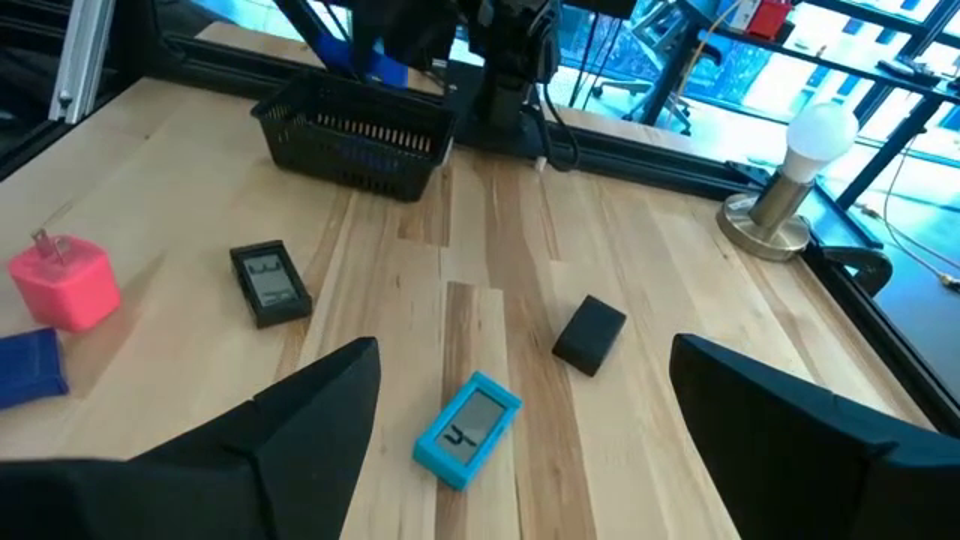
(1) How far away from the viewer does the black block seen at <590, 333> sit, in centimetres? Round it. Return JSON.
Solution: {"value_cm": 35}
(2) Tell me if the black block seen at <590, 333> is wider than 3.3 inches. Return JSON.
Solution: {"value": false}
